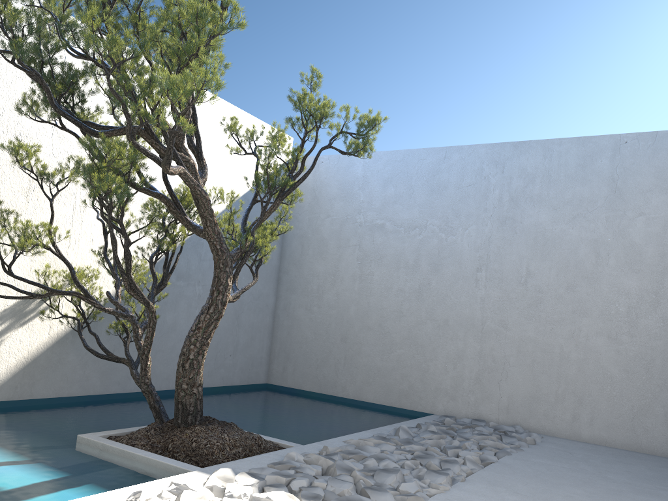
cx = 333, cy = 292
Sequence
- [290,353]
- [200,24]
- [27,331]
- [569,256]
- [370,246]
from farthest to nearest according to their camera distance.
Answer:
[290,353]
[370,246]
[569,256]
[27,331]
[200,24]

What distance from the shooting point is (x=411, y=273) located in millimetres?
6075

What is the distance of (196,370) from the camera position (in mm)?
3508

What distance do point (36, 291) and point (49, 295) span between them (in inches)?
33.9

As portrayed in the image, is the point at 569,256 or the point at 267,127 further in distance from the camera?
the point at 267,127

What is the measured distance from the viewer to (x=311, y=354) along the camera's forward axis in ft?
21.8

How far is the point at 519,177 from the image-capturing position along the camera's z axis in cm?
558

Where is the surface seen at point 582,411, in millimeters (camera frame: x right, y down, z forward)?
(2197, 1056, 5095)

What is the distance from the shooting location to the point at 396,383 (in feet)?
19.9

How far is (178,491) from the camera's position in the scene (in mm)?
2566

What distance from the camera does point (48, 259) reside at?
4.49 m

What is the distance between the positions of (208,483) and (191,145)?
84.7 inches

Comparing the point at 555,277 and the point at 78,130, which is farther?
the point at 555,277

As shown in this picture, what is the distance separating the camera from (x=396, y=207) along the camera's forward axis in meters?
6.24

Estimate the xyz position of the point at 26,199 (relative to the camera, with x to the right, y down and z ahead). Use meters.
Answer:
(-2.30, -0.69, 4.31)

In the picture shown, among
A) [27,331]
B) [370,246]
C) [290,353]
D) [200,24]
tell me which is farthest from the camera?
[290,353]

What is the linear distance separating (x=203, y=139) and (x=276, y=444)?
11.0 feet

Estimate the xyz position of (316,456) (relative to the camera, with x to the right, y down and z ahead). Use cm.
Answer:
(-10, 96, 336)

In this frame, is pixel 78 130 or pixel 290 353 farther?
pixel 290 353

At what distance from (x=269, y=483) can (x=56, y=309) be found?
91.5 inches

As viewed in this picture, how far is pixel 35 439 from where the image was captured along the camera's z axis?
3462 mm

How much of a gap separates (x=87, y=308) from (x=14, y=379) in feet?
2.59

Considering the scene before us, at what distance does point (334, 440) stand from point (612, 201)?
3.27m
